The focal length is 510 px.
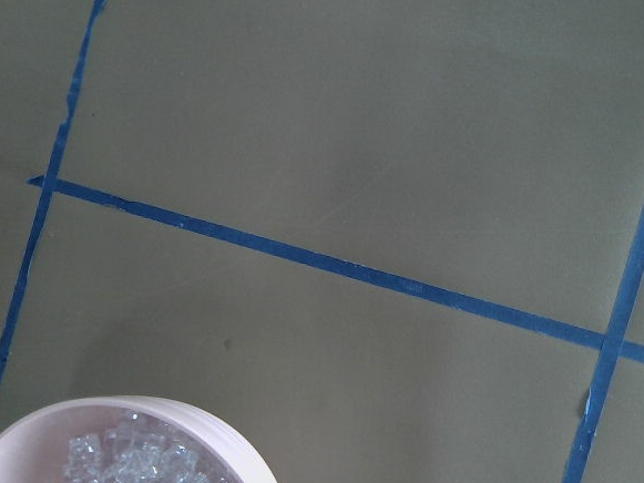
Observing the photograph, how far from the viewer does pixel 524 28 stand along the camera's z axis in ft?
1.052

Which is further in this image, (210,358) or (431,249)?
(210,358)

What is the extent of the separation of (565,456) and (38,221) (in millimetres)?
398

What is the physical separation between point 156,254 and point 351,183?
148 millimetres

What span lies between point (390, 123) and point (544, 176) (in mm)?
102

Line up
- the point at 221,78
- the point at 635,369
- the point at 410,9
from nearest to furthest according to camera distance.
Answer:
the point at 635,369, the point at 410,9, the point at 221,78

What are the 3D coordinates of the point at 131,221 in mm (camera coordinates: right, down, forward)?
(-137, -15, 373)

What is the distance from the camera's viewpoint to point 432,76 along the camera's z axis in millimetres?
332

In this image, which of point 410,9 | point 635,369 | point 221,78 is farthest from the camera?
point 221,78

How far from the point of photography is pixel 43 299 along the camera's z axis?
0.386 metres

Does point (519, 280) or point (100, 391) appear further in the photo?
point (100, 391)

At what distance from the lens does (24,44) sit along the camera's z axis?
1.315 ft

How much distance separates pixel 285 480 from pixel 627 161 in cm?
29.6

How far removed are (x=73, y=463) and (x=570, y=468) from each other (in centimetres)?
30.8

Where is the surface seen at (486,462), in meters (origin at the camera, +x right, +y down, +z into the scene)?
(0.102, 0.137, 0.314)

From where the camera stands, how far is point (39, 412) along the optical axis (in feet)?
0.886

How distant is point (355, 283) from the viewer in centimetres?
33.6

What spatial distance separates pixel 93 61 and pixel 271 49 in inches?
5.43

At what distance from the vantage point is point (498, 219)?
0.319 meters

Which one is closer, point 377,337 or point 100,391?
point 377,337

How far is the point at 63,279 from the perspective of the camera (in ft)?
1.258

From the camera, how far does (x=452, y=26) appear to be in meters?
0.330

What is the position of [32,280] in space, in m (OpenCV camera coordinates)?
(-0.217, 0.030, 0.389)
